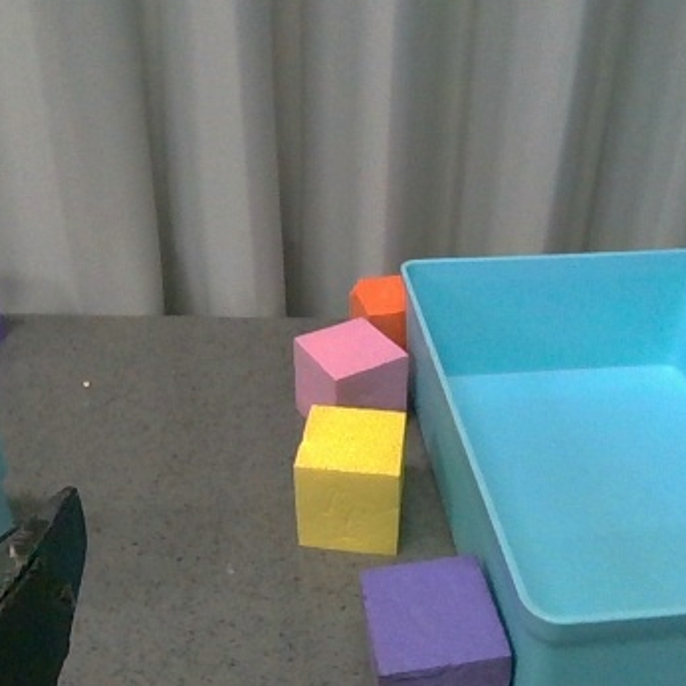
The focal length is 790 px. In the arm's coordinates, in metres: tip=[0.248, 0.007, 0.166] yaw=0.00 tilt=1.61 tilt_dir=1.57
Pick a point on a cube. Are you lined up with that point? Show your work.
Cube: pixel (435, 631)
Going straight down, the gripper lands: below the image
Gap right in the image: about 0.034 m
Gap up in the image: about 0.168 m
Image right, in the arm's axes = (cos(yaw), sin(yaw)) = (cos(0.00), sin(0.00)) = (1.000, 0.000)
Image up, in the arm's axes = (-sin(yaw), cos(yaw)) = (0.000, 1.000)
Move = gap right * image right + gap up * image up = 0.034 * (1.000, 0.000) + 0.168 * (0.000, 1.000) = (0.034, 0.168) m
Target = tip + move = (0.248, 0.007) + (0.034, 0.168) = (0.282, 0.175) m
Distance to move = sqrt(0.034^2 + 0.168^2) = 0.171 m
Lined up (within 0.02 m)? 0.171 >= 0.02, so no
